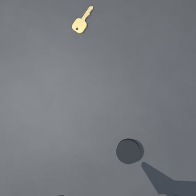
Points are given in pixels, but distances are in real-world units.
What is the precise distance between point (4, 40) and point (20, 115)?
12.2cm

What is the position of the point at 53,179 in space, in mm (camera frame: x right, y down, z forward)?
(-65, 117, 277)

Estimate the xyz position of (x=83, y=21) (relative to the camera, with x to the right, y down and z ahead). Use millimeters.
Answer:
(-22, -112, 279)

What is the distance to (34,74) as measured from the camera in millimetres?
292

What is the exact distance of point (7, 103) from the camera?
0.298 meters

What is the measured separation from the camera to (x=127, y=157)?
247mm

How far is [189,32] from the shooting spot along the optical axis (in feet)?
0.825

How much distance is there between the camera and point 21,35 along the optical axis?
0.300 meters

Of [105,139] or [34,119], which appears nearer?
[105,139]

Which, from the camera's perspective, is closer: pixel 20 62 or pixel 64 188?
pixel 64 188

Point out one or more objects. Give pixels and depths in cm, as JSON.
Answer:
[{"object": "cap", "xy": [128, 151], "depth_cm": 24.7}, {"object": "key", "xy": [81, 22], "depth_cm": 27.9}]

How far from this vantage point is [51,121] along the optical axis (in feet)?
0.927

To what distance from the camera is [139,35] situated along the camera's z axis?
0.868 feet

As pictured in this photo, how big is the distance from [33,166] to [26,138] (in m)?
0.044

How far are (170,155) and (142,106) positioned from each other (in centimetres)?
7.5

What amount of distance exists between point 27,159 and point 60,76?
5.21 inches

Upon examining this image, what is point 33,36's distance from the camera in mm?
296
